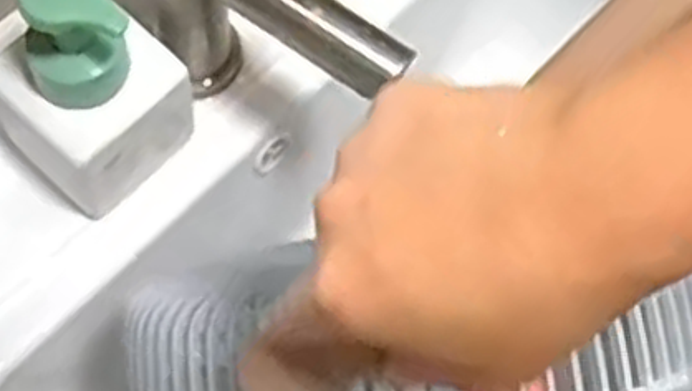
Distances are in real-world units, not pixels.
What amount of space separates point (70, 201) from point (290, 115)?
0.134m

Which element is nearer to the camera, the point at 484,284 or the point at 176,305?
the point at 484,284

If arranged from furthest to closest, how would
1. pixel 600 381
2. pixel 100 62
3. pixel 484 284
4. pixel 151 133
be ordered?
pixel 151 133 → pixel 100 62 → pixel 600 381 → pixel 484 284

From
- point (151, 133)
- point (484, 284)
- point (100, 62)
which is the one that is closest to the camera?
point (484, 284)

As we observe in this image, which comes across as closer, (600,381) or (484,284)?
(484,284)

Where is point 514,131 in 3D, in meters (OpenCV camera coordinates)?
(0.041, -0.016, 0.275)

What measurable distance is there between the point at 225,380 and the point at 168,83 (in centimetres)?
17.7

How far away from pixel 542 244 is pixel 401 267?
1.53 inches

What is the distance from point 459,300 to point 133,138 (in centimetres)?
31.1

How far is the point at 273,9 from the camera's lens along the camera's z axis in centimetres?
49.9

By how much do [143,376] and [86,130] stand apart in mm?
137

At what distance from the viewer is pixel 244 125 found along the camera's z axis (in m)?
0.605

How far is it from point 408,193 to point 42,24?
24.1 centimetres

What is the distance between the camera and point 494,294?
27.4 centimetres

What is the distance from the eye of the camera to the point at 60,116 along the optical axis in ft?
1.704

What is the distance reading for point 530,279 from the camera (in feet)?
0.882

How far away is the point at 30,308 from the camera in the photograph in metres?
0.566

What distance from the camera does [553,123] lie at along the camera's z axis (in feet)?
0.889

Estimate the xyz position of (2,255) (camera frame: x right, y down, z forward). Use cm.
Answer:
(-17.7, 3.1, 56.7)

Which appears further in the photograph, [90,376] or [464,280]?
[90,376]

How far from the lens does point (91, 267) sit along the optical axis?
1.898 feet

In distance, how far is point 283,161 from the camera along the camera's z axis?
0.653 m

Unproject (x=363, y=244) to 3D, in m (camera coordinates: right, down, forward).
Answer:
(0.004, 0.013, 0.293)
